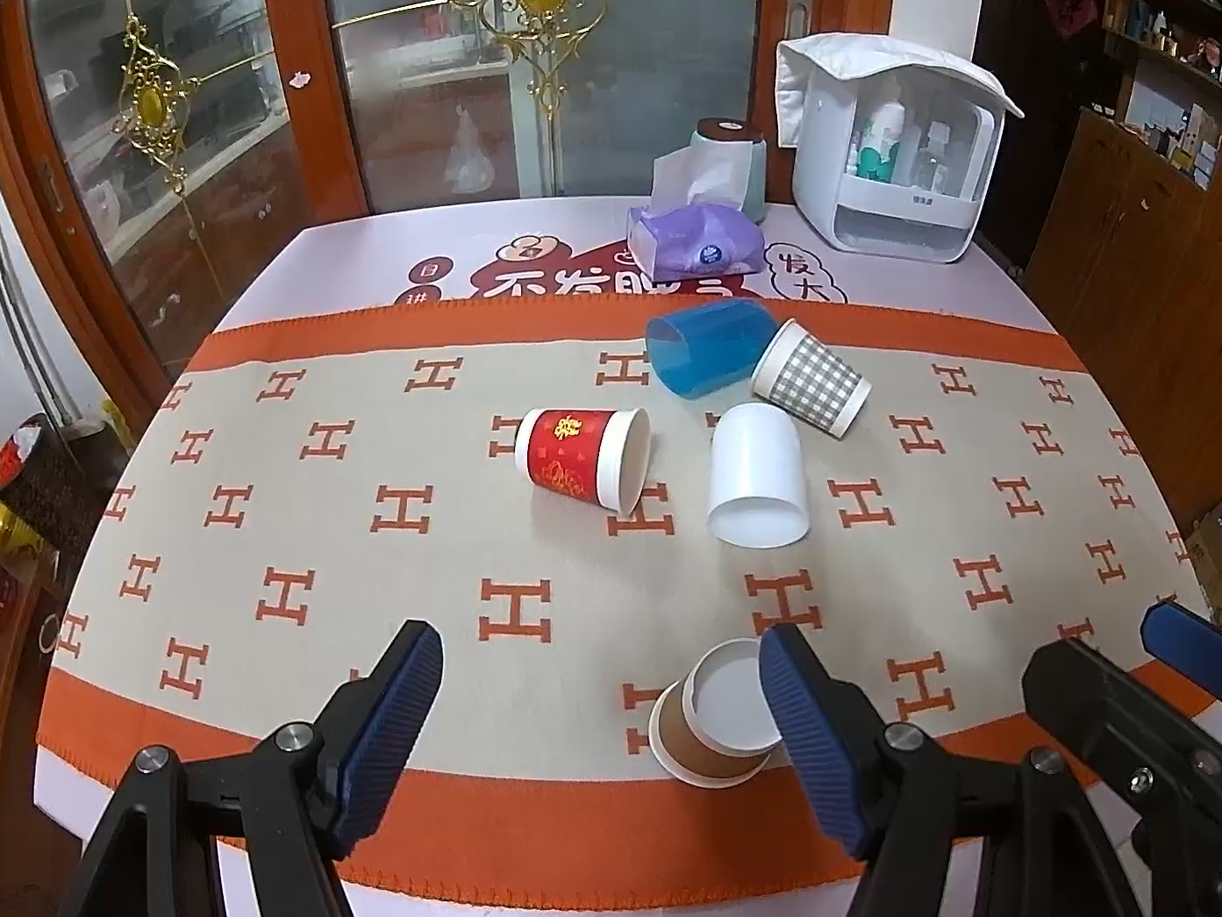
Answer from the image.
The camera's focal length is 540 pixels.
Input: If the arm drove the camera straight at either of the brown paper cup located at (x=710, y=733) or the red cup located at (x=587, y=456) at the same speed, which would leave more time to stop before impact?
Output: the red cup
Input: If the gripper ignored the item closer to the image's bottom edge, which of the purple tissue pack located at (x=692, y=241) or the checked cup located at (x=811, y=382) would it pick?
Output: the purple tissue pack
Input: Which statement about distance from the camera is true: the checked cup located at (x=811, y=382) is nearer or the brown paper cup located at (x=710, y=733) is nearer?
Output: the brown paper cup is nearer
